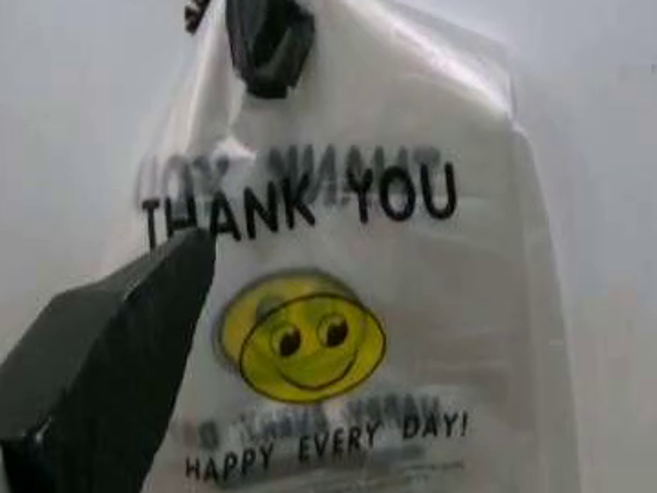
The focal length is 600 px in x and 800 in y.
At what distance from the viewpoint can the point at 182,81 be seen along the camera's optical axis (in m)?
0.461

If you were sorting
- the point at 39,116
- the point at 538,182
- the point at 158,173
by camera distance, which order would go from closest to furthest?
the point at 538,182 → the point at 158,173 → the point at 39,116

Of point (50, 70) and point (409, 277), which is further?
point (50, 70)

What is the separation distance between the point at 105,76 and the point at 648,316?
1.392ft

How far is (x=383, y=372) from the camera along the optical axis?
445 mm

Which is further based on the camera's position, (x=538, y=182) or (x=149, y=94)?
(x=149, y=94)

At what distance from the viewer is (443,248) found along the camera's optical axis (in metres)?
0.400

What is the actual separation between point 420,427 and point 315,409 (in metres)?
0.079

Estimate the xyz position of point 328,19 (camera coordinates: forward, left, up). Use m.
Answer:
(0.397, -0.001, 0.113)

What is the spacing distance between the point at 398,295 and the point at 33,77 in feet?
1.065

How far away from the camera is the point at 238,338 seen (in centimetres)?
44.5

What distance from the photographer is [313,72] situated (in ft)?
1.343

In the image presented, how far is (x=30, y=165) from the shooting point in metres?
0.527

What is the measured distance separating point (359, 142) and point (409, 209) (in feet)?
0.159

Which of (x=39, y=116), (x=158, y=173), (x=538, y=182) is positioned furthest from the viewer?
(x=39, y=116)

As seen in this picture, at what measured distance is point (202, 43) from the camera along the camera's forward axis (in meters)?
0.422

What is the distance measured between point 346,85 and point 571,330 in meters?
0.201

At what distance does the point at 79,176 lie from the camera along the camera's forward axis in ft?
1.682

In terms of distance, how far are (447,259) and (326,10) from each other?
0.149 metres

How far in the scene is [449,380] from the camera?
43.0 cm

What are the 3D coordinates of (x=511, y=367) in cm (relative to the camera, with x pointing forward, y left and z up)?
(41.1, -13.0, -6.4)

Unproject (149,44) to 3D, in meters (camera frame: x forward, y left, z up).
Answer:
(0.465, 0.133, 0.114)
